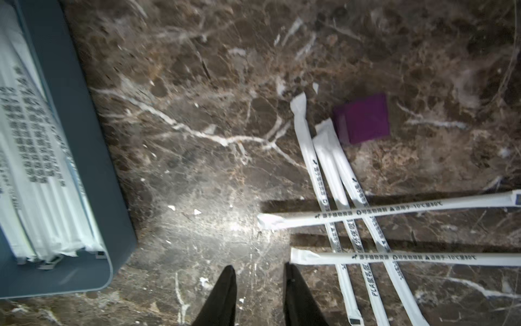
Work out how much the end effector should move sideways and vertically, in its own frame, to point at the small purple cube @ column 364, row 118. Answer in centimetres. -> right 7.7 centimetres; up 5.8 centimetres
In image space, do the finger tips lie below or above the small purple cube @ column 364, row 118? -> below
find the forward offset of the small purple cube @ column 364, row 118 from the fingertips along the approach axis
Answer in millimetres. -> approximately 73 millimetres
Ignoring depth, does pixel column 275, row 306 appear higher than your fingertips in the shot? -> no
